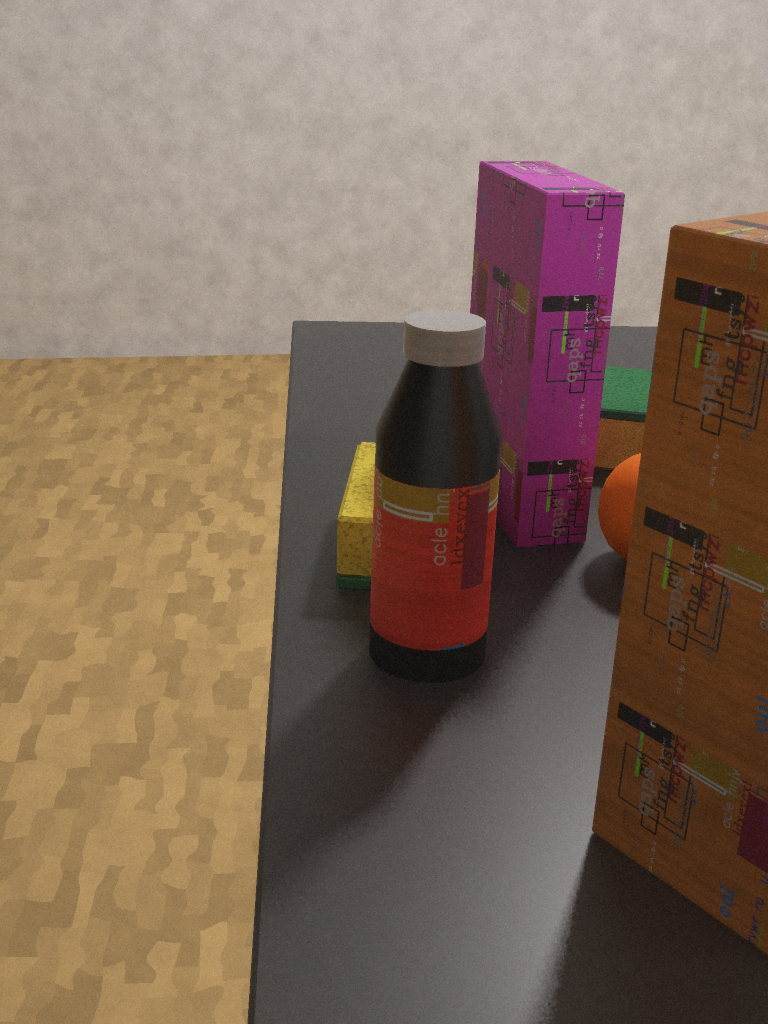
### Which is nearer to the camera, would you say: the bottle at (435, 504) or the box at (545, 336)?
The bottle.

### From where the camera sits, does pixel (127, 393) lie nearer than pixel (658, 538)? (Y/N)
N.

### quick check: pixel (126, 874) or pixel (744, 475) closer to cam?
Pixel (744, 475).

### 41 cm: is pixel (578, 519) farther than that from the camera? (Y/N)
Y.

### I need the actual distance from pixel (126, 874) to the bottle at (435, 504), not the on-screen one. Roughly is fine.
107 cm.

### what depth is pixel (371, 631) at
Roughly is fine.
48 cm.

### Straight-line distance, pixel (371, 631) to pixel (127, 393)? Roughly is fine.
255 cm.

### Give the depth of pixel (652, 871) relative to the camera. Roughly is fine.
37 cm.

